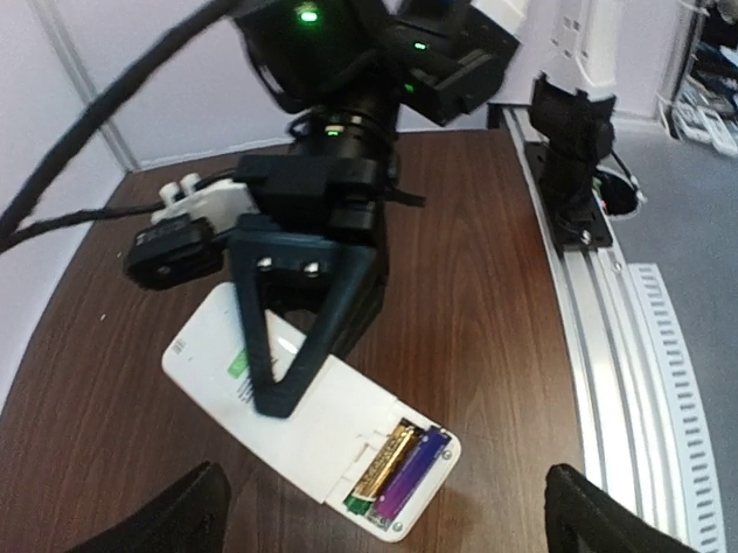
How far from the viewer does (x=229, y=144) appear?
0.689 metres

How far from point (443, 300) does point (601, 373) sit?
166 mm

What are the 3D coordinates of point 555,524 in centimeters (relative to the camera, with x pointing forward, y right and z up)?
(7.9, 4.8, -6.4)

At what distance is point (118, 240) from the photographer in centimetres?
52.7

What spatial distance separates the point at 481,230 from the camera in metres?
0.422

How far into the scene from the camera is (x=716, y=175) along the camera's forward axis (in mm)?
419

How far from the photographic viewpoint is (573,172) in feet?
1.239

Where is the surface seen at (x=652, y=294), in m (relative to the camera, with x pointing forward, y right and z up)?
(0.330, 0.289, -0.017)

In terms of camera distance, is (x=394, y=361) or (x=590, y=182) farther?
(x=590, y=182)

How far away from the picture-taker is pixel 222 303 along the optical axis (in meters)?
0.176

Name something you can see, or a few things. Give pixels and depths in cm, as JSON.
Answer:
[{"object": "remote control", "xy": [336, 421], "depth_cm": 15.2}, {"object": "batteries", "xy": [390, 454], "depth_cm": 14.6}, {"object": "desk", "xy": [488, 287], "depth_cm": 37.4}]

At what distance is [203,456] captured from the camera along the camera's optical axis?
1.005 ft

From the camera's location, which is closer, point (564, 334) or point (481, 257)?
point (564, 334)

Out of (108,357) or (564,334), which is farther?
(108,357)

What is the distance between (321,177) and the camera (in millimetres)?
149

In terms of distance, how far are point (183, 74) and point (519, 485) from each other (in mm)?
742

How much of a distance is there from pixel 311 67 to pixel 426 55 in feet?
0.200

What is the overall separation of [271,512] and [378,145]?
11.04 inches
